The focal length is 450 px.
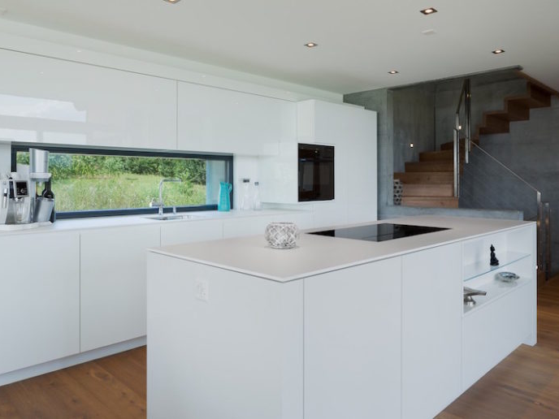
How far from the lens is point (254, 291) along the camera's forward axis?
154 centimetres

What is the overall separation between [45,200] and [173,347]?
1725 millimetres

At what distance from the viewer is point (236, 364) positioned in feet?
5.26

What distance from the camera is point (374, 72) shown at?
4.48 metres

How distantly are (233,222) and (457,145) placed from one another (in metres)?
2.98

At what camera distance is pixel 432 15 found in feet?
9.65

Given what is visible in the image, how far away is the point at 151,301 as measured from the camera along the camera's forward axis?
2.02 meters

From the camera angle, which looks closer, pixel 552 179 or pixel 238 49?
pixel 238 49

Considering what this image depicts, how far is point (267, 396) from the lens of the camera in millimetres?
1485

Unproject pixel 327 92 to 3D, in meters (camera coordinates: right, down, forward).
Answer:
(0.57, -1.40, 5.38)

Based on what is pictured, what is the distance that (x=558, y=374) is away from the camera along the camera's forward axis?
9.23 ft

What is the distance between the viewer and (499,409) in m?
2.40

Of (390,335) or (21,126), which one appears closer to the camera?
(390,335)

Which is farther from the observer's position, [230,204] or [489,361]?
[230,204]

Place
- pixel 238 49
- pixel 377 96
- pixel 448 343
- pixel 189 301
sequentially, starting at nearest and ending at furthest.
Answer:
pixel 189 301 → pixel 448 343 → pixel 238 49 → pixel 377 96

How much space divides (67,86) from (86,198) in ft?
3.26

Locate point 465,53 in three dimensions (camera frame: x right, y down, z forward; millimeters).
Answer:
(1577, -1316, 3840)

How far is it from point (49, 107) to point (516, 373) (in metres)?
3.44

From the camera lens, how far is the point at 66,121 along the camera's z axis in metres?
3.02

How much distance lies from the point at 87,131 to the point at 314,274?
2278 mm

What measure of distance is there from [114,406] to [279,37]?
268 centimetres

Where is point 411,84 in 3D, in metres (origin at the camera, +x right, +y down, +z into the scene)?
(1.44, -1.37, 4.95)

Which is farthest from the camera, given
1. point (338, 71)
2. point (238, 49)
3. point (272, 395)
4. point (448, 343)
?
point (338, 71)
